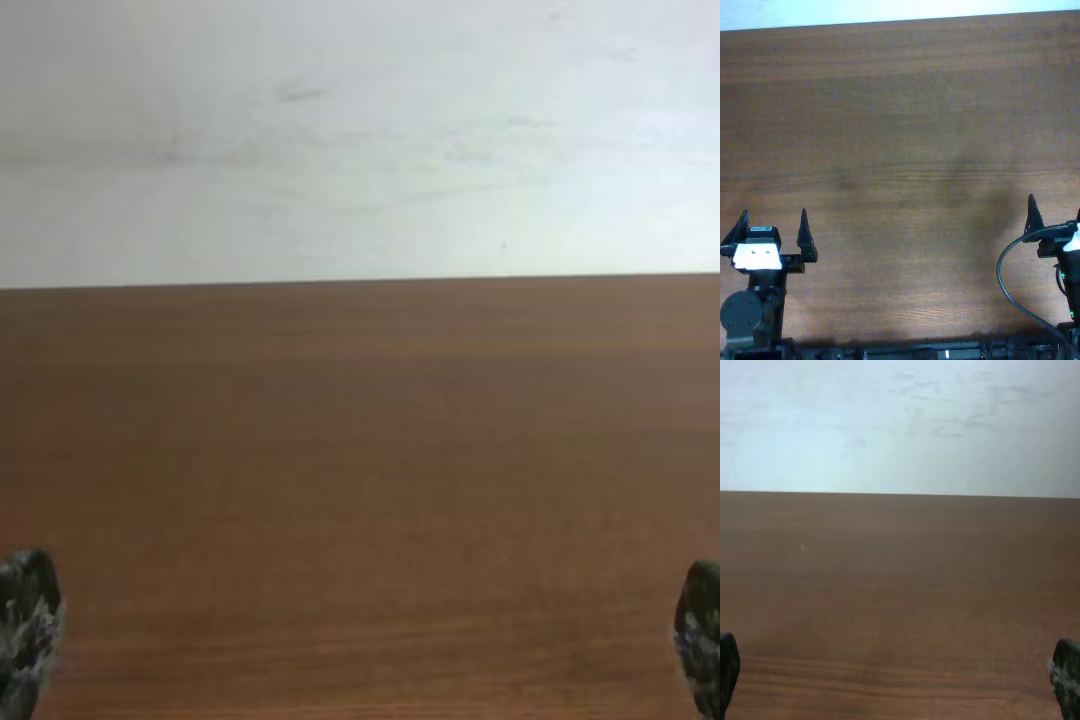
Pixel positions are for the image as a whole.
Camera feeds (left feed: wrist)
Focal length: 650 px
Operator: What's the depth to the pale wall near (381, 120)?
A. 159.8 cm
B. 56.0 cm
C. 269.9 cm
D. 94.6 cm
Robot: B.
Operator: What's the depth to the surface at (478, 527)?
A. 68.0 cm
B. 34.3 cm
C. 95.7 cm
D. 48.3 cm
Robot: B.
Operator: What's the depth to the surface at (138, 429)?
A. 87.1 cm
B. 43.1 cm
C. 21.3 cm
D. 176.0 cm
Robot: B.
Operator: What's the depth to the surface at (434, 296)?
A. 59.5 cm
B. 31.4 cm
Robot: A.
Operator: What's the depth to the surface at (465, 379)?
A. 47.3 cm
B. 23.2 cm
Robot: A.
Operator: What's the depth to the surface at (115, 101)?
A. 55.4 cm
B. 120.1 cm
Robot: A.
